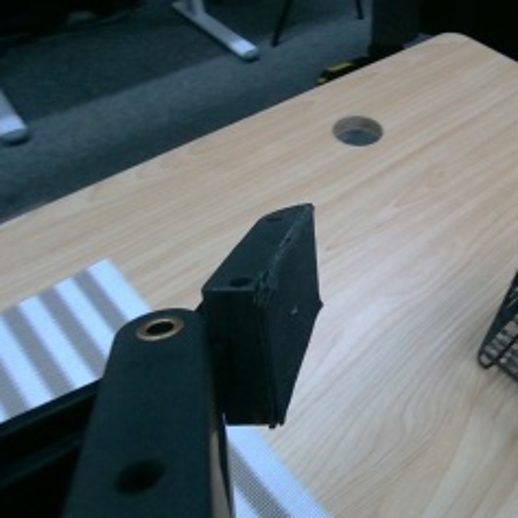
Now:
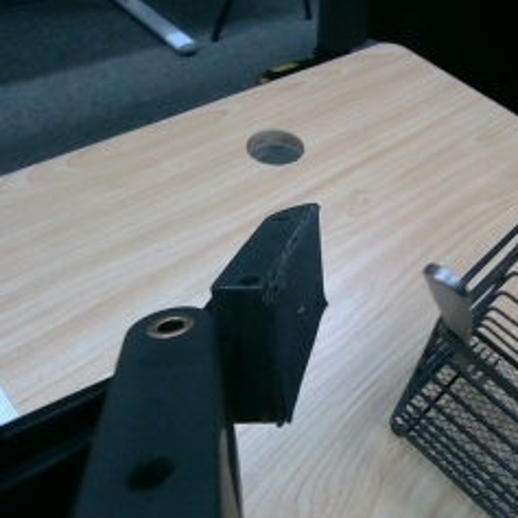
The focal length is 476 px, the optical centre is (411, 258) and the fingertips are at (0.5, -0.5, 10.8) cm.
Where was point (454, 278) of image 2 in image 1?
out of view
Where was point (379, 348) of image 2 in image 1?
[463, 297]
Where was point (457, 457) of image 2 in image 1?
out of view
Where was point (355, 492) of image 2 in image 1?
[450, 412]
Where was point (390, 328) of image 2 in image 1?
[471, 281]
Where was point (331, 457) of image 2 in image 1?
[428, 384]
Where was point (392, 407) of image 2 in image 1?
[478, 344]
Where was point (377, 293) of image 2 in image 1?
[457, 252]
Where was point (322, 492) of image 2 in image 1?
[423, 410]
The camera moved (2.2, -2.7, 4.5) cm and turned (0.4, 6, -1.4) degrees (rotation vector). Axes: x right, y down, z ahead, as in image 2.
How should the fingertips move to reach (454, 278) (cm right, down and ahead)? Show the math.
In image 1: out of view, so can't triangulate
Estimated depth ≈ 11.8 cm
Right of the camera = (x - centre x) · depth / focal length = (454 - 411) · 11.8 / 476 = 1.1 cm
Down from the camera = (y - centre y) · depth / focal length = (278 - 258) · 11.8 / 476 = 0.5 cm
Offset = (right, down, depth) - fingertips = (1.1, 0.5, 11.8) - (0.5, -0.5, 10.8) = (0.6, 1.0, 1.0) cm
Between the fingers? maybe
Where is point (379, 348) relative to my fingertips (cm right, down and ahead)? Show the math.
In image 1: (463, 297)
Lens distortion: small
Without the rotation = (463, 297) rotated by (-0.4, -6, 1.4) degrees = (412, 301)
Shift in y = 301 - 348 = -47 px
Pixels from centre = 301 - 258 = 43 px
Depth = (focal length · move down - pixels from centre · move ahead) / shift = (476 · (-2.7) - 43 · 4.5) / (-47) = (-1285.2 - 193.5) / (-47) = -1478.7 / (-47) = 31.5 cm
Right of the camera = (x - centre x) · depth / focal length = (379 - 411) · 31.5 / 476 = -2.1 cm
Down from the camera = (y - centre y) · depth / focal length = (348 - 258) · 31.5 / 476 = 6.0 cm
Offset = (right, down, depth) - fingertips = (-2.1, 6.0, 31.5) - (0.5, -0.5, 10.8) = (-2.6, 6.5, 20.7) cm
Between the fingers? no
